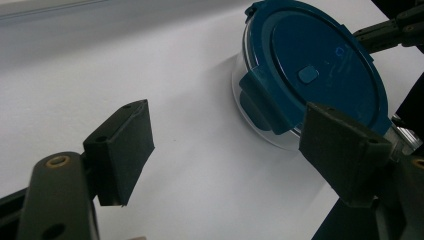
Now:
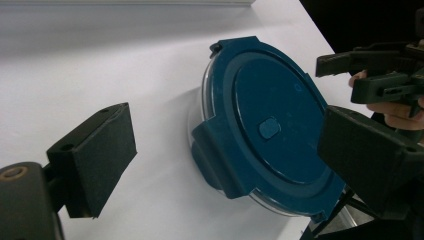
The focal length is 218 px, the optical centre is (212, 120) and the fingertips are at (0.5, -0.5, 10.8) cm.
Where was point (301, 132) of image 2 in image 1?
[339, 77]
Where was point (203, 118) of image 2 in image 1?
[247, 69]
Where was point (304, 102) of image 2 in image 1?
[341, 51]
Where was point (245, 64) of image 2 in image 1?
[280, 21]
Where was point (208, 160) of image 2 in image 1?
[256, 104]
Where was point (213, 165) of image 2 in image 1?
[261, 108]
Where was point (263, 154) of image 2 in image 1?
[304, 95]
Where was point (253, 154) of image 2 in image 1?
[295, 96]
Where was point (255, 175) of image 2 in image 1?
[299, 112]
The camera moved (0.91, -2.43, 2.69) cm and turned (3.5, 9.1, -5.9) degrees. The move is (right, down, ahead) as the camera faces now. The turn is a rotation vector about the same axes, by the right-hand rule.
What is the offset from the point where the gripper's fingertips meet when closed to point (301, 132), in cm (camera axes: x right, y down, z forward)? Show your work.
Match in image 1: (339, 77)
Lens distortion: small
Corrected for the turn = (339, 77) rotated by (-3.5, -9.1, 5.9) degrees = (298, 104)
Parallax in y = 104 - 132 = -28 px
Pixels from centre = 104 - 120 = -16 px
Depth = (focal length * move down - pixels from centre * move ahead) / parallax = (218 * (-2.43) - (-16) * 2.69) / (-28) = (-529.74 - (-43.04)) / (-28) = -486.7 / (-28) = 17.4 cm
Right of the camera = (x - centre x) * depth / focal length = (301 - 212) * 17.4 / 218 = 7.1 cm
Down from the camera = (y - centre y) * depth / focal length = (132 - 120) * 17.4 / 218 = 1.0 cm
Offset = (right, down, depth) - fingertips = (7.1, 1.0, 17.4) - (0.5, -0.5, 10.8) = (6.6, 1.5, 6.6) cm
If I closed now, would that point be between the fingertips? no
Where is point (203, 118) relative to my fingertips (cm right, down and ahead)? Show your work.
Match in image 1: (247, 69)
Lens distortion: small
Corrected for the turn = (247, 69) rotated by (-3.5, -9.1, 5.9) degrees = (216, 85)
Parallax in y = 85 - 118 = -33 px
Pixels from centre = 85 - 120 = -35 px
Depth = (focal length * move down - pixels from centre * move ahead) / parallax = (218 * (-2.43) - (-35) * 2.69) / (-33) = (-529.74 - (-94.15)) / (-33) = -435.59 / (-33) = 13.2 cm
Right of the camera = (x - centre x) * depth / focal length = (203 - 212) * 13.2 / 218 = -0.5 cm
Down from the camera = (y - centre y) * depth / focal length = (118 - 120) * 13.2 / 218 = -0.1 cm
Offset = (right, down, depth) - fingertips = (-0.5, -0.1, 13.2) - (0.5, -0.5, 10.8) = (-1.0, 0.4, 2.4) cm
If I closed now, would that point be between the fingertips? no
